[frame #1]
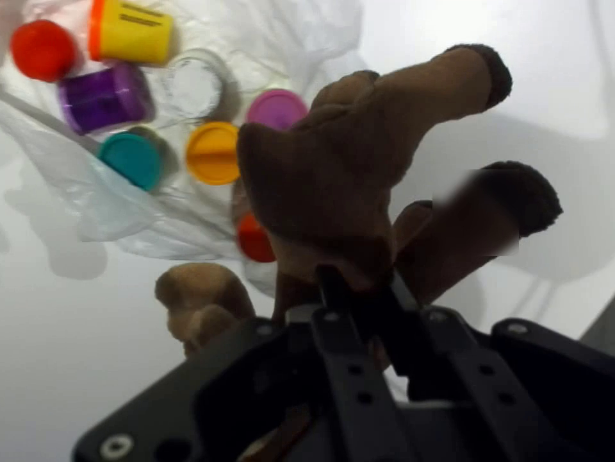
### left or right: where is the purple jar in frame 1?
Left.

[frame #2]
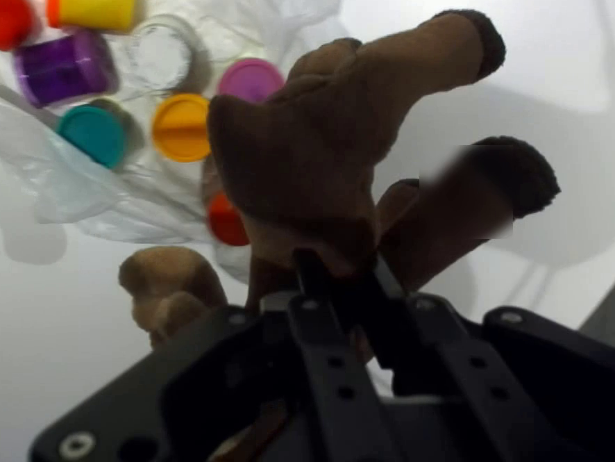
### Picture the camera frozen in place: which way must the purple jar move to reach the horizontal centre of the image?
Right.

